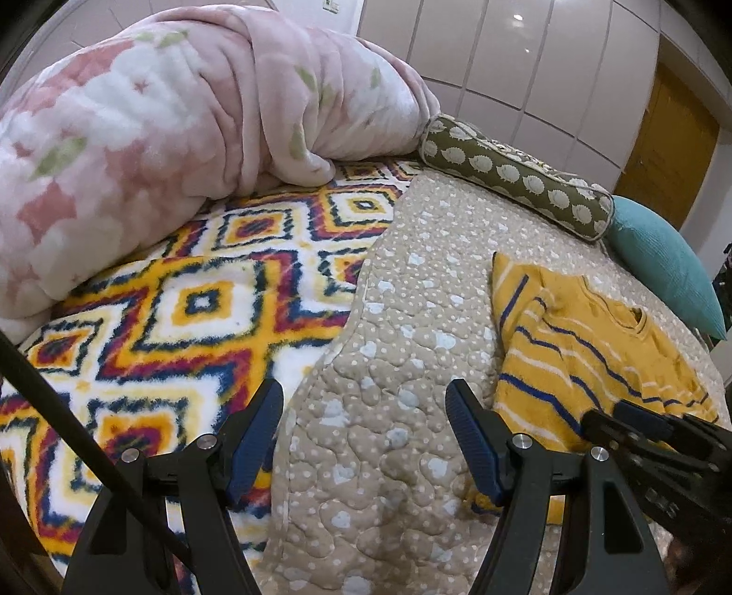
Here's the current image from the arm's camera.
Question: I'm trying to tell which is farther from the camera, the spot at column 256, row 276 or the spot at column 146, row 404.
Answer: spot at column 256, row 276

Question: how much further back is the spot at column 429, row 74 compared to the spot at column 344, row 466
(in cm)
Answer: 139.9

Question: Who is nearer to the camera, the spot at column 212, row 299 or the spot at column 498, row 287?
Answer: spot at column 212, row 299

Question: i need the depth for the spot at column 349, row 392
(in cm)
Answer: 16.4

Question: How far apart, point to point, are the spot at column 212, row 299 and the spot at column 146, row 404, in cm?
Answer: 9.6

